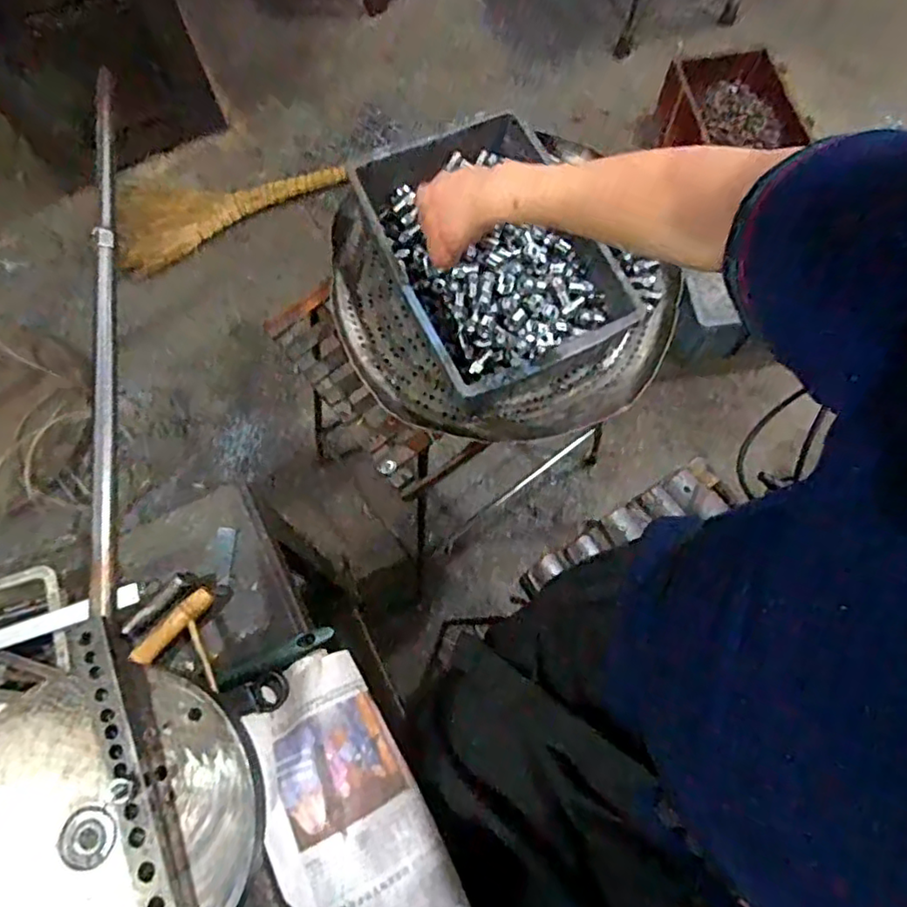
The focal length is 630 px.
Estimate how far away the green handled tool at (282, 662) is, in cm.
52.2
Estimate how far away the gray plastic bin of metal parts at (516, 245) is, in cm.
66.4
